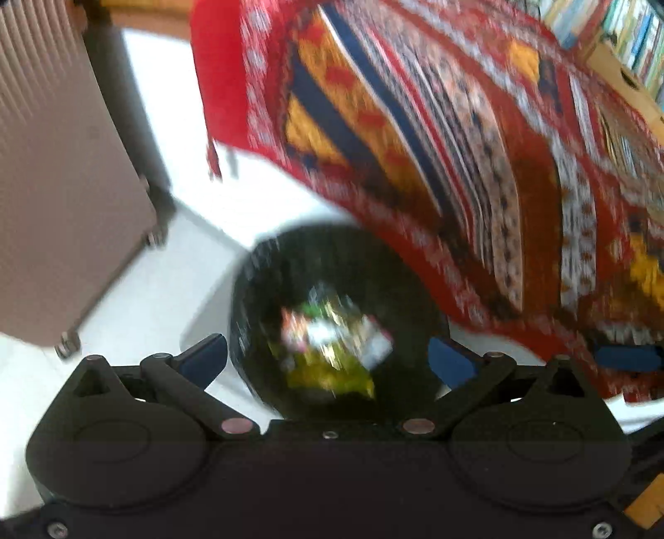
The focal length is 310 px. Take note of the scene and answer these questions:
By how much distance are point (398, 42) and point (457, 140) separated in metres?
0.091

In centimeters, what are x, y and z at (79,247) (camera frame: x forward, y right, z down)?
(49.4, -52.3, -2.9)

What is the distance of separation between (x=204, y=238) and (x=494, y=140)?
29.68 inches

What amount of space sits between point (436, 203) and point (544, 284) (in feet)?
0.431

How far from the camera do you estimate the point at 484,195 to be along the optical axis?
0.240 meters

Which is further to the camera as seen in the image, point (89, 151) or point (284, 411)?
point (89, 151)

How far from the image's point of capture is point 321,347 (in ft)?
1.609

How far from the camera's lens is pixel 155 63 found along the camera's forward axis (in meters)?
0.367

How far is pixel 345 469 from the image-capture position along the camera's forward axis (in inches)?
1.80

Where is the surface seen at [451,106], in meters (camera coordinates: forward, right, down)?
(0.192, 0.088, -0.112)

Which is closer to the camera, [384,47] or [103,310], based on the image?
[384,47]

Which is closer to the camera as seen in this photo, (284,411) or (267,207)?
(284,411)

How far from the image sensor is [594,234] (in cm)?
18.6

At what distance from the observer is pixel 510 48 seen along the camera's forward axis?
10.20 inches

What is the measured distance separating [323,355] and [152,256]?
559 mm

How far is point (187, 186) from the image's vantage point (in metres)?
0.661

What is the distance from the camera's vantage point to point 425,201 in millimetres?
284

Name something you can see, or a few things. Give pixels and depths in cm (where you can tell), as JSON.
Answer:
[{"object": "ribbed pink suitcase", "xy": [49, 166]}, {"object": "white floor", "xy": [166, 290], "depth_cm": 71.4}, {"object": "black bag", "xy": [258, 290], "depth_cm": 37.4}, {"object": "red patterned cloth", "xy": [456, 144], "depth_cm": 21.5}]
